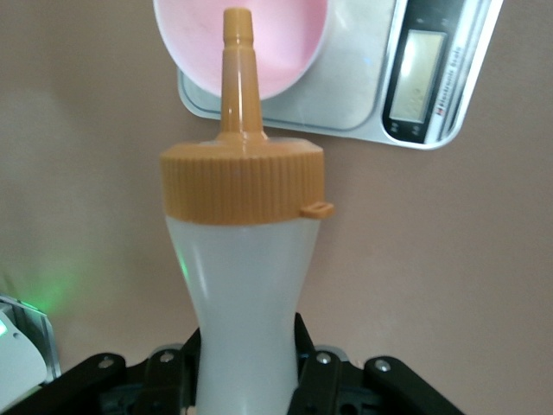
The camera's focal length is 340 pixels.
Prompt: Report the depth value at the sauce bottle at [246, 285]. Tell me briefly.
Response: I'd estimate 9.3 centimeters.

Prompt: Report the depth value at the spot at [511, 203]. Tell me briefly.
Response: I'd estimate 24.9 centimeters.

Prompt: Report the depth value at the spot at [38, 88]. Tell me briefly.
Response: I'd estimate 32.9 centimeters.

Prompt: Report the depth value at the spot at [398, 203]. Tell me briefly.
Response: I'd estimate 27.4 centimeters.

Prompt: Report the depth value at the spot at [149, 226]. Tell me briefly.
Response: I'd estimate 36.2 centimeters.

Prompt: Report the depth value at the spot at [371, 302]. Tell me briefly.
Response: I'd estimate 32.0 centimeters.

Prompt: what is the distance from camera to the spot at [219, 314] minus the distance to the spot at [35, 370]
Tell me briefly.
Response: Approximately -41.4 centimeters.

